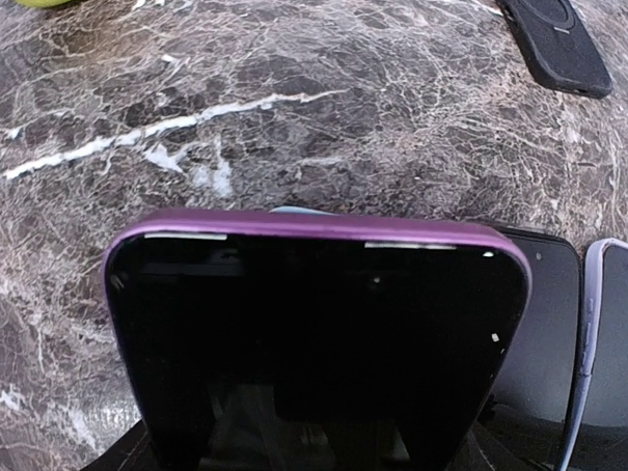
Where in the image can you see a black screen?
[318,334]

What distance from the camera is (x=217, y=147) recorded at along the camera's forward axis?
14.3 cm

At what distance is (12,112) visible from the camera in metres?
0.138

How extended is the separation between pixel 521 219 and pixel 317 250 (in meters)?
0.140

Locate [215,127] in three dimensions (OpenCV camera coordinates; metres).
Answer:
(-0.042, -0.047, 0.145)

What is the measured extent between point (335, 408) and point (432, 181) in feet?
0.374

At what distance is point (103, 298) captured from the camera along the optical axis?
4.99 inches

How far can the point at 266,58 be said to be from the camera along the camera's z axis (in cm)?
15.5

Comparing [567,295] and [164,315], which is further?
[567,295]

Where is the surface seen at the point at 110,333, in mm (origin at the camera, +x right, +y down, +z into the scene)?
(-82, 40, 124)

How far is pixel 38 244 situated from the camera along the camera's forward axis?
0.127m

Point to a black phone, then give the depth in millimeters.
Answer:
(541, 323), 129 millimeters

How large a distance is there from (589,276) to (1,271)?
284 millimetres

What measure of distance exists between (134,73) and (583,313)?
0.251 meters

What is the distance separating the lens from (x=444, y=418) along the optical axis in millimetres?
64

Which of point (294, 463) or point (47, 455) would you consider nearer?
point (294, 463)

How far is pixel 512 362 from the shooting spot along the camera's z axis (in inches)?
4.93

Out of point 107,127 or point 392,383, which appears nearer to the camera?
point 392,383

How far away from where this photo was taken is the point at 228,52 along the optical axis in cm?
15.4
